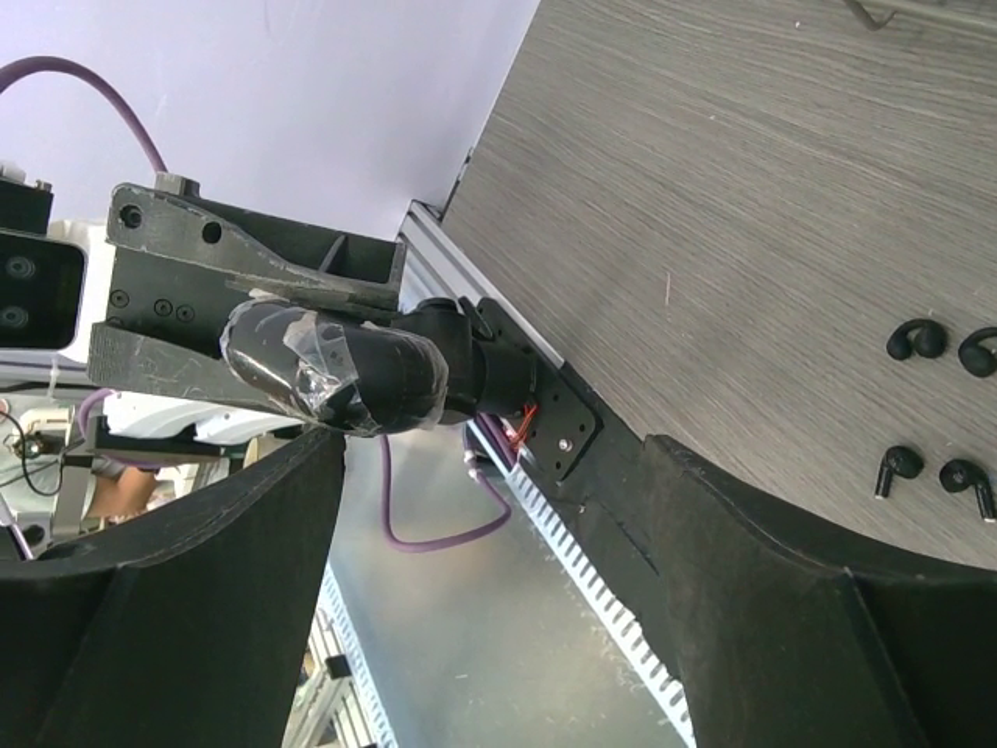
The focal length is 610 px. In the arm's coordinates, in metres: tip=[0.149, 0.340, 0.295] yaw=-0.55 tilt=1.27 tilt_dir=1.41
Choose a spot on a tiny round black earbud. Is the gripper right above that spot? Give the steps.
Tiny round black earbud: pixel (901, 463)
Where the gripper would land: (898, 480)
Offset right in the picture ≈ 0.005 m
Offset up in the picture ≈ 0.008 m
Picture right, in the arm's axes = (cos(yaw), sin(yaw)) = (cos(-0.55), sin(-0.55)) = (0.853, -0.523)
Picture up, in the arm's axes = (-sin(yaw), cos(yaw)) = (0.523, 0.853)
Move = offset right × picture right + offset up × picture up = 0.005 × (0.853, -0.523) + 0.008 × (0.523, 0.853) = (0.008, 0.004) m
New position = tip + move = (0.149, 0.340) + (0.008, 0.004) = (0.157, 0.344) m
Distance to move = √(0.008² + 0.004²) = 0.009 m
Lined up (within 0.02 m)? 0.009 < 0.02, so yes
